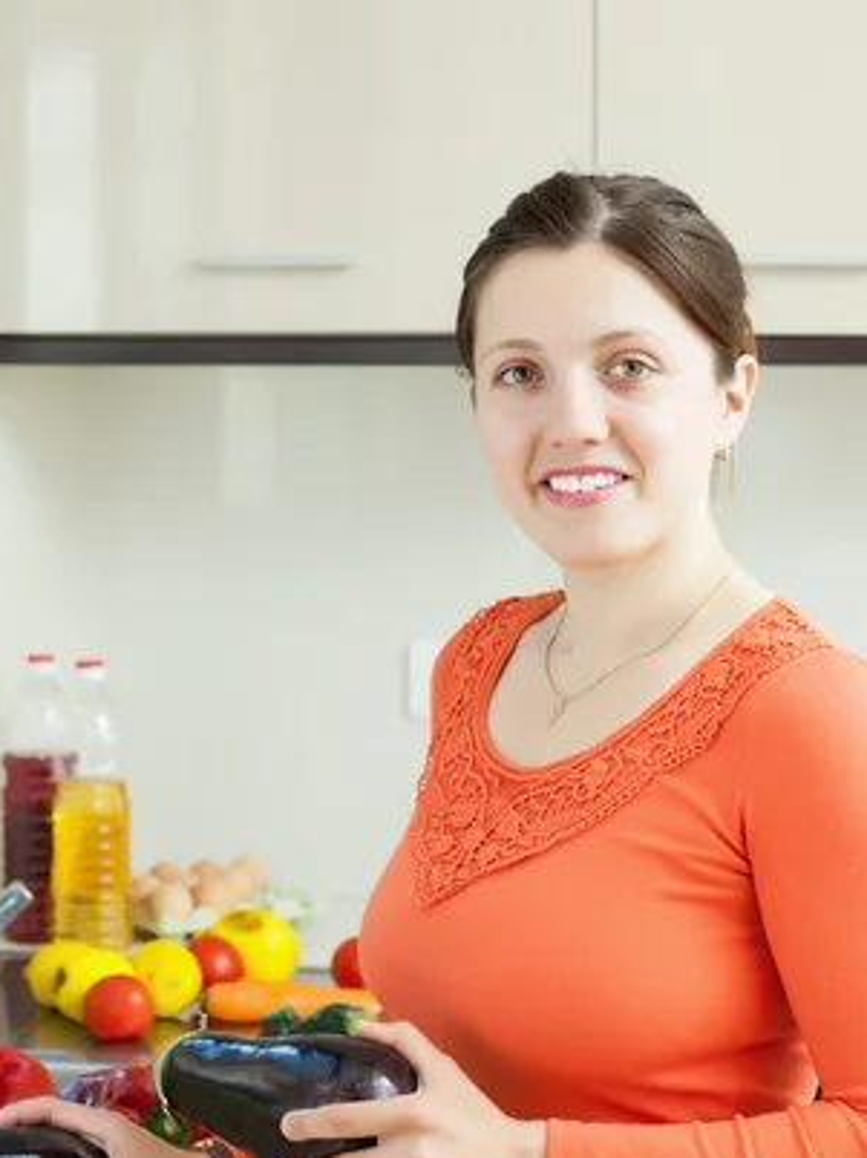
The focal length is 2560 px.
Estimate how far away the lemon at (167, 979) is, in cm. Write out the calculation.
Edge pixels: (148, 941), (185, 1015)
True span ≈ 7.9 cm
Span in pixels = √((185 - 148)² + (1015 - 941)²) = 83 px
Depth = focal length · true span / span in pixels = 2560 · 7.9 / 83 = 243.7 cm
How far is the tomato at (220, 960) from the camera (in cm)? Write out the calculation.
Edge pixels: (207, 932), (226, 984)
True span ≈ 5.5 cm
Span in pixels = √((226 - 207)² + (984 - 932)²) = 55 px
Depth = focal length · true span / span in pixels = 2560 · 5.5 / 55 = 256.0 cm
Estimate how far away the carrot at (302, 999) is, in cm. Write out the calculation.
Edge pixels: (204, 1008), (374, 998)
True span ≈ 16.0 cm
Span in pixels = √((374 - 204)² + (1008 - 998)²) = 170 px
Depth = focal length · true span / span in pixels = 2560 · 16.0 / 170 = 240.9 cm
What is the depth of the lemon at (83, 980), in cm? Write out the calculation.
Edge pixels: (102, 947), (82, 1025)
True span ≈ 7.7 cm
Span in pixels = √((102 - 82)² + (1025 - 947)²) = 81 px
Depth = focal length · true span / span in pixels = 2560 · 7.7 / 81 = 243.4 cm
